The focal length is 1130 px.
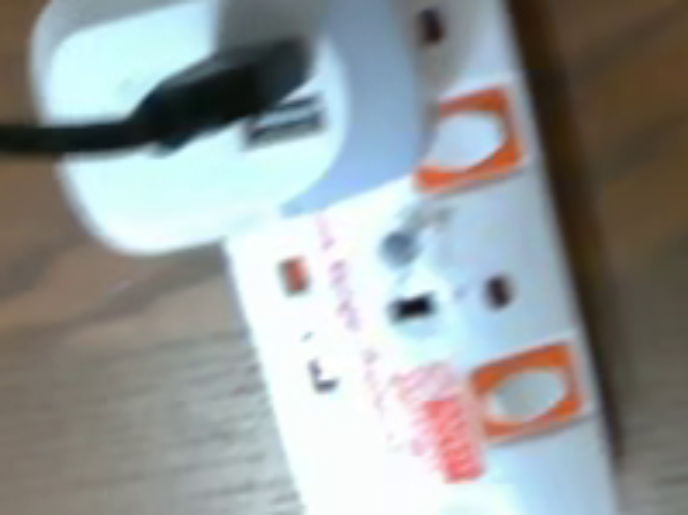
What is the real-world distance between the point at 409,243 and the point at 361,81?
0.051 metres

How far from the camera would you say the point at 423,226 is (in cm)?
22.0

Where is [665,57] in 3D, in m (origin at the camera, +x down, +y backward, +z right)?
(-0.041, -0.227, 0.065)

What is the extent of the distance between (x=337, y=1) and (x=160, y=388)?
13.2cm

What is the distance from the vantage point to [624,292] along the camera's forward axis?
24.6 cm

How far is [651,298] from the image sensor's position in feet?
0.806

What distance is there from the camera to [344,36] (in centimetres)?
17.8

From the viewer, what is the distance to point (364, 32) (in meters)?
0.179

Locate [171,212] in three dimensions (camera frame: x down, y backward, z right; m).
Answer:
(-0.008, -0.195, -0.030)

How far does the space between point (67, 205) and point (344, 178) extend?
0.102m

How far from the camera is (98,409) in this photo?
0.933 feet

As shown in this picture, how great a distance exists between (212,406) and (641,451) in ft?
0.330

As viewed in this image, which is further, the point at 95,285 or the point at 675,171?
the point at 95,285

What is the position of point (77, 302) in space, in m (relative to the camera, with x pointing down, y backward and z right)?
(0.010, -0.275, -0.065)

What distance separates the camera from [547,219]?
225mm

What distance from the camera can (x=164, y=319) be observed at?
27.2cm

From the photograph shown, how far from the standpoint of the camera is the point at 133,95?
0.612 ft

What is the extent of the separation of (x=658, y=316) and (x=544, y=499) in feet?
0.152

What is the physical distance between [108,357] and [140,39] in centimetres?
11.6

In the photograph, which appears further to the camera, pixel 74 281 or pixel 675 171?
pixel 74 281
